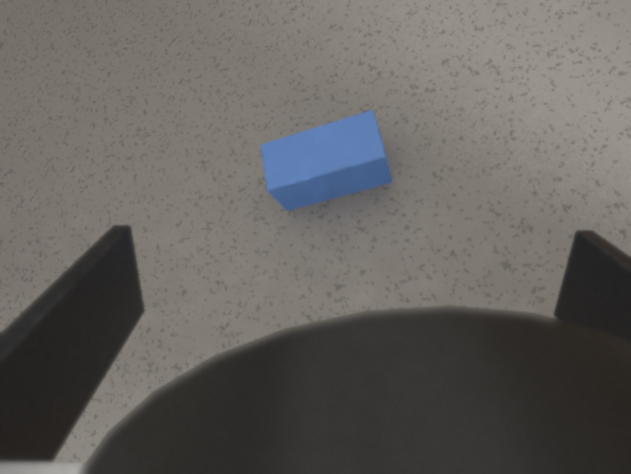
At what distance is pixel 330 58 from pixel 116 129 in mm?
151

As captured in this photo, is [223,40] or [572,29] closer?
[572,29]

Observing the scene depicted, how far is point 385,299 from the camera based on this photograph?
223mm

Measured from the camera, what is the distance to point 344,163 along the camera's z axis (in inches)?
8.53

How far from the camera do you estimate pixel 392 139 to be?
247 mm

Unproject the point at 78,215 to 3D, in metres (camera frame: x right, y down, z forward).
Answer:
(-0.154, -0.014, 0.295)

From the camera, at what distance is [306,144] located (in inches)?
8.89

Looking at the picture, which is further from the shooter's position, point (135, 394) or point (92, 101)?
point (92, 101)

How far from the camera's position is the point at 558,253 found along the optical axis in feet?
0.679

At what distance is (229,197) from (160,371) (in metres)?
0.103

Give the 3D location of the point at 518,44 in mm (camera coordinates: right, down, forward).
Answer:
(108, -102, 242)

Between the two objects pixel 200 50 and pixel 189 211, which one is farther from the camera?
pixel 200 50

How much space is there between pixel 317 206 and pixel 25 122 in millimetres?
242

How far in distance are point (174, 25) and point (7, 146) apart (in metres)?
0.151

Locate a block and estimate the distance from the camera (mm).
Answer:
(326, 162), 220 mm

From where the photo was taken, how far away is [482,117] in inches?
9.30

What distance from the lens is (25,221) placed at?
0.307m

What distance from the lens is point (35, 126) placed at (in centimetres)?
33.1
